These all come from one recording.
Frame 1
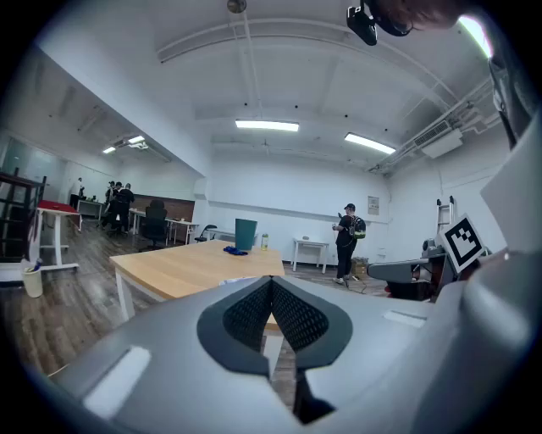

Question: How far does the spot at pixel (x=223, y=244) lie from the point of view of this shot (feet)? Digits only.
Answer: 4.1

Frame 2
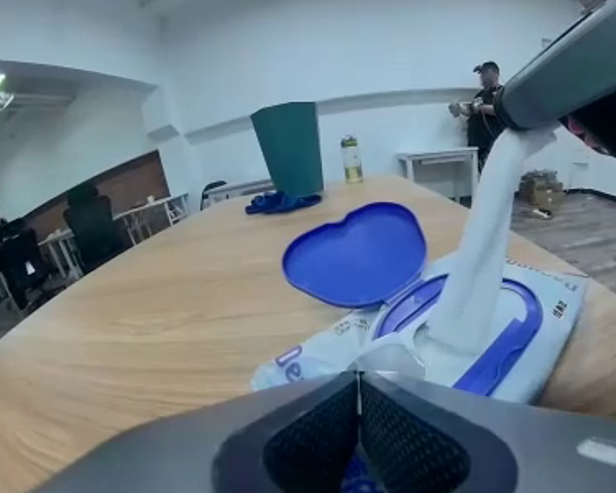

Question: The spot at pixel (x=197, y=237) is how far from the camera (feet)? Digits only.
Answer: 1.8

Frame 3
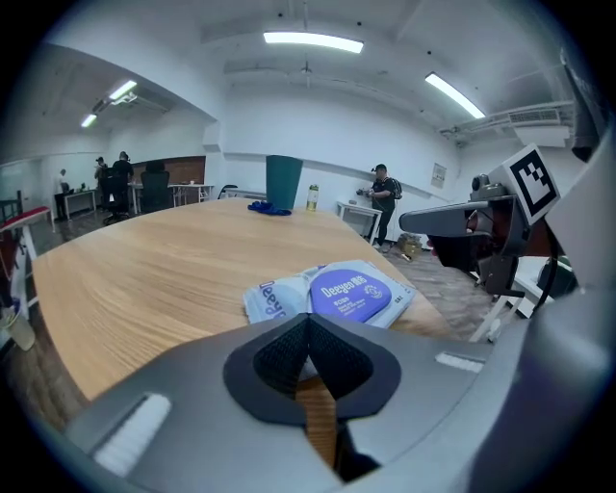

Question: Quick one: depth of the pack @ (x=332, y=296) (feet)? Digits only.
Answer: 0.5

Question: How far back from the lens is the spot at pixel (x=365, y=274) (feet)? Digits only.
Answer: 0.6

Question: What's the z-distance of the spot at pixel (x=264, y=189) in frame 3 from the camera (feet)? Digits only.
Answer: 9.5

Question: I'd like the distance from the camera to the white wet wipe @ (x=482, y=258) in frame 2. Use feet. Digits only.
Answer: 0.3

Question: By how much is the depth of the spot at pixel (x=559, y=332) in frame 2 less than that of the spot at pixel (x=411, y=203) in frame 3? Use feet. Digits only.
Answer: 9.3

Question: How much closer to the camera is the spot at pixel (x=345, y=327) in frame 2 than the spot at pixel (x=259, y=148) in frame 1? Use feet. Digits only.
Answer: 10.7

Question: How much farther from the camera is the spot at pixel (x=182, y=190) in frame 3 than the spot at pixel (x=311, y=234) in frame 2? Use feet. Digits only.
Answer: 8.2

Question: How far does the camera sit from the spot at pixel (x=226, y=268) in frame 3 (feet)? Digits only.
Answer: 0.7

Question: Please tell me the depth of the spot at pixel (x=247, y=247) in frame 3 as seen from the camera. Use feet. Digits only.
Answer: 0.9

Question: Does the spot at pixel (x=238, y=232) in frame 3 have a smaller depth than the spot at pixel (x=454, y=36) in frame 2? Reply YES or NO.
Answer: YES

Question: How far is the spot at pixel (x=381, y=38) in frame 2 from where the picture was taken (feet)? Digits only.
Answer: 7.3

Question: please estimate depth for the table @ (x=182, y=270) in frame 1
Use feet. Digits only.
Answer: 1.6

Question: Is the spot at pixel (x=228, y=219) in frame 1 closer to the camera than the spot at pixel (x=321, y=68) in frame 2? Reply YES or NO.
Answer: NO

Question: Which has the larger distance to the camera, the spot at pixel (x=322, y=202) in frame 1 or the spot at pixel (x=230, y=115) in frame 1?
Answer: spot at pixel (x=322, y=202) in frame 1

